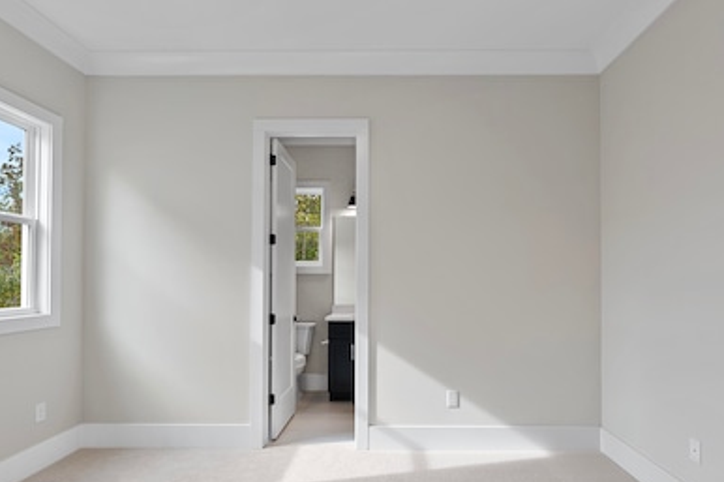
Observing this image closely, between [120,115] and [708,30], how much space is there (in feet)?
11.5

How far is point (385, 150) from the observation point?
3.73 meters

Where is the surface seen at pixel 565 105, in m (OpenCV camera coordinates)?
(1.40, -0.92, 3.69)

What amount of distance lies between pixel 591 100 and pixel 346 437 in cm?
295

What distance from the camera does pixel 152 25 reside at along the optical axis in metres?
3.41

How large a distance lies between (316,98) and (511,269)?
70.3 inches

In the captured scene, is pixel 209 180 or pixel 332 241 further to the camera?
pixel 332 241

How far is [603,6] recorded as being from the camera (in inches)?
121

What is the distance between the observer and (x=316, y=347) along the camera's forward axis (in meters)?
5.45

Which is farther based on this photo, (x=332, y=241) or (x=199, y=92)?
(x=332, y=241)

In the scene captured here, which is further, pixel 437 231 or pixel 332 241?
pixel 332 241

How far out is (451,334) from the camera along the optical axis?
11.9 ft

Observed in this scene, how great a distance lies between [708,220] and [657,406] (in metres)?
1.07

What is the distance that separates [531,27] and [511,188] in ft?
3.29

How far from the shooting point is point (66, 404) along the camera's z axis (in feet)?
11.6

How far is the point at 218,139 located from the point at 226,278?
962 millimetres

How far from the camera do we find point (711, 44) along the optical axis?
240 cm

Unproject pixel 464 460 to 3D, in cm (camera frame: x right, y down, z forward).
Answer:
(67, 143, 336)

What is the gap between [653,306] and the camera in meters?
2.86

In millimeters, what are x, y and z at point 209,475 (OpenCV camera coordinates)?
(-904, 1399, 3137)

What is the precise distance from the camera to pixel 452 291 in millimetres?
3636
